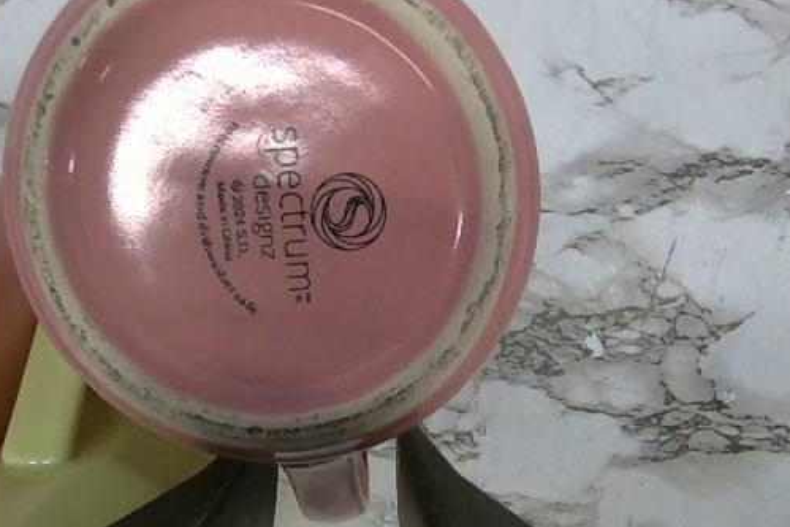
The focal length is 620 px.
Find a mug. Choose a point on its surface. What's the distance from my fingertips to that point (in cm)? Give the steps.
Where the fingertips would meet: pixel (336, 436), depth ≈ 14.9 cm
Mug: pixel (273, 168), depth ≈ 9.7 cm
Forward = object depth - fingertip depth = 9.7 - 14.9 = -5.2 cm
Right of the fingertips ≈ -0.8 cm
Down from the fingertips ≈ -4.8 cm
Total distance = √(forward² + right² + down²) = √((-5.2)² + (-0.8)² + (-4.8)²) = 7.1 cm
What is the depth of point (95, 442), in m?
0.137
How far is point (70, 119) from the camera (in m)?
0.096
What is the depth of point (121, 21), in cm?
9.4
